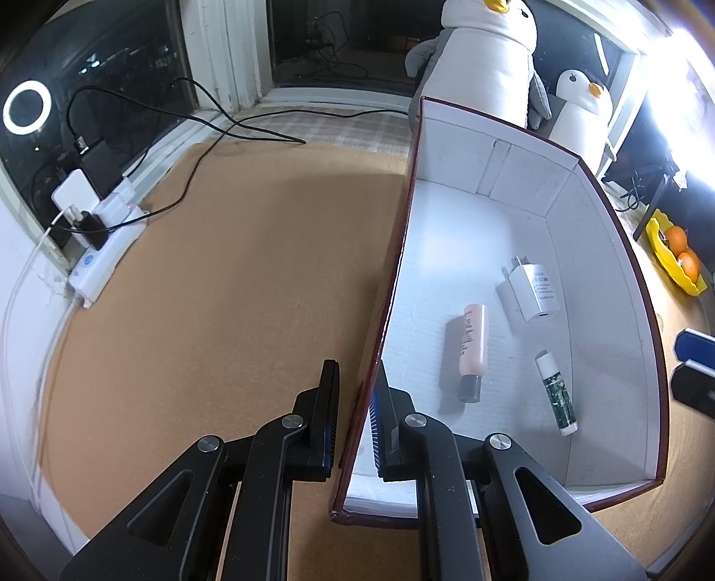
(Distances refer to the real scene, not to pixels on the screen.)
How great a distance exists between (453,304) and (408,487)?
0.142m

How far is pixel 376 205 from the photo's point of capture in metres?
0.265

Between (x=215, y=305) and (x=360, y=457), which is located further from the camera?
(x=215, y=305)

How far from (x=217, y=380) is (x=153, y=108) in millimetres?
446

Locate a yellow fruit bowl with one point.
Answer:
[678,254]

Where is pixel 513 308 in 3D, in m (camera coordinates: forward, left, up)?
(0.211, -0.141, -0.009)

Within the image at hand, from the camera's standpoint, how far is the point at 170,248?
0.233 m

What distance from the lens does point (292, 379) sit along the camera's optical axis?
0.178m

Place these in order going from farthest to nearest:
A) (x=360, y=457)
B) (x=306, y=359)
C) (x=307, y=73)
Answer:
1. (x=307, y=73)
2. (x=306, y=359)
3. (x=360, y=457)

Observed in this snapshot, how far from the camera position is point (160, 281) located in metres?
0.213

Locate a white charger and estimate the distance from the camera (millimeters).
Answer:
(534, 299), 191 millimeters

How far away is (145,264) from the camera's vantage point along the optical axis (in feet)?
0.732

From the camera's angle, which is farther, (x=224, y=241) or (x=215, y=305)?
(x=224, y=241)

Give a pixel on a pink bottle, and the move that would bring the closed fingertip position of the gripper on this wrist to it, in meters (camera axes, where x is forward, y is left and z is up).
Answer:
[473,343], offset (0.046, -0.084, 0.003)

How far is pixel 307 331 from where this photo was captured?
0.196 metres

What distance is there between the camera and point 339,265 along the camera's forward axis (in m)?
0.226

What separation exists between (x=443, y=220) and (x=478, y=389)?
0.552ft

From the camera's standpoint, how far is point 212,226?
9.74 inches

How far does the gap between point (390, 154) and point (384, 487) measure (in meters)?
0.354

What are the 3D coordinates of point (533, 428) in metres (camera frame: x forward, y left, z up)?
(0.158, -0.138, -0.100)
